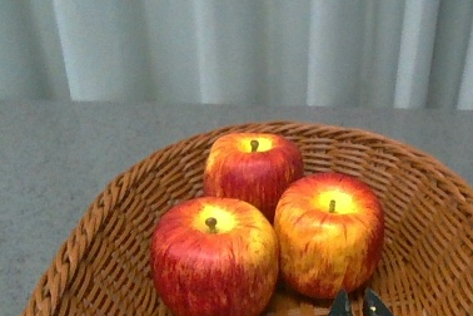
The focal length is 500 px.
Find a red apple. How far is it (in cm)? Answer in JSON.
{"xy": [213, 246], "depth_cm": 25.2}
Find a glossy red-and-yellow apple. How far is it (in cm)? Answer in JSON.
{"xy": [329, 215], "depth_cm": 28.1}
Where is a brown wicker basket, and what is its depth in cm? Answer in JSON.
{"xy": [454, 281], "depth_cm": 28.7}
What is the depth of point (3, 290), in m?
0.330
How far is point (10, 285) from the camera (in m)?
0.334
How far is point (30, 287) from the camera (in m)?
0.332
